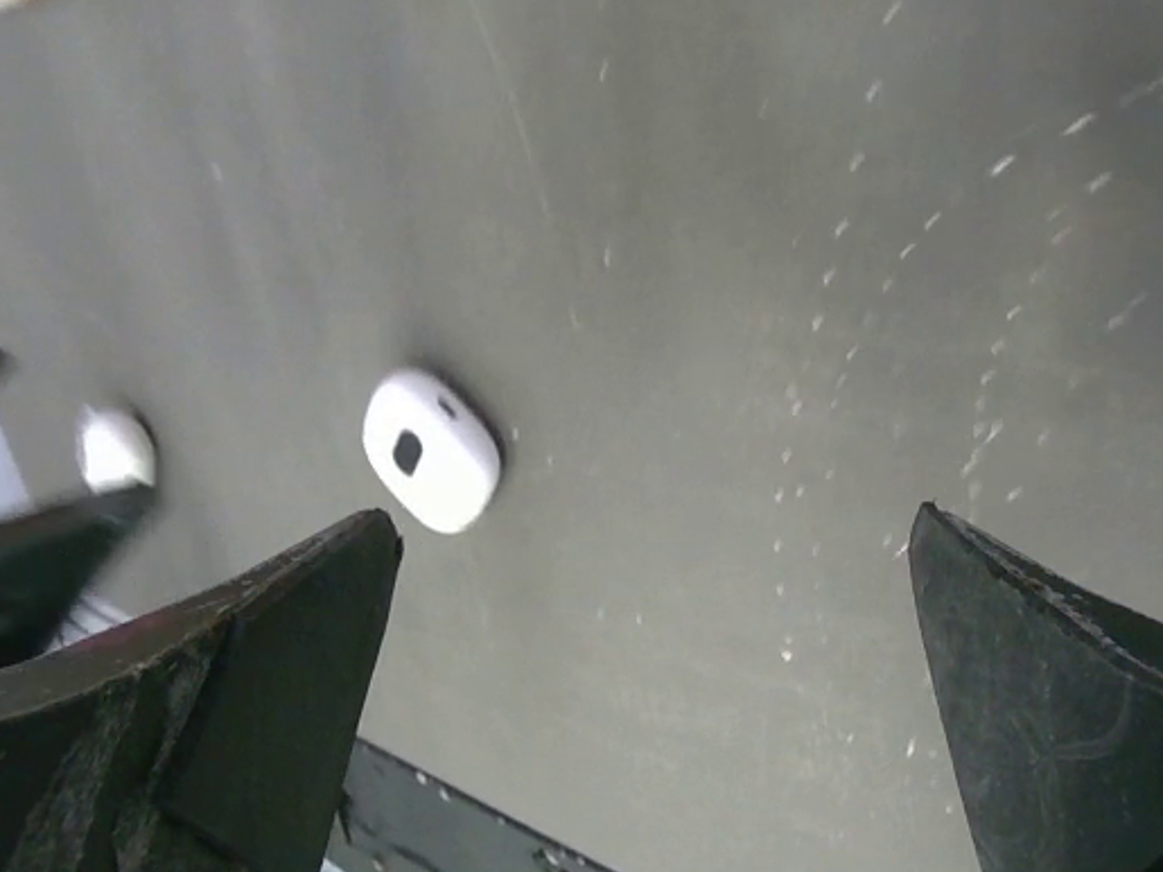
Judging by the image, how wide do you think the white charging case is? about 5.3 cm
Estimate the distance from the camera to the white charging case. about 28.4 cm
